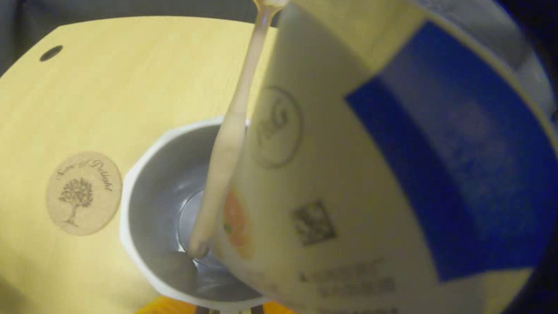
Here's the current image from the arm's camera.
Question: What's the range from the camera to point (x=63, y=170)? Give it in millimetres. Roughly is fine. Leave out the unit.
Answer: 153

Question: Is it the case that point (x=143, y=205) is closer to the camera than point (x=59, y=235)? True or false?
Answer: true

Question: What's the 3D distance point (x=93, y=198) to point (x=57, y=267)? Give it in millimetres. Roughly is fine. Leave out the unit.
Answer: 92

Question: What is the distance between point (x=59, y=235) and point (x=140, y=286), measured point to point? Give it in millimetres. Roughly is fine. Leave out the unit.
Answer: 98

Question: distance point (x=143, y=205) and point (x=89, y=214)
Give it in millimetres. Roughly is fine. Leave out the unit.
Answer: 130

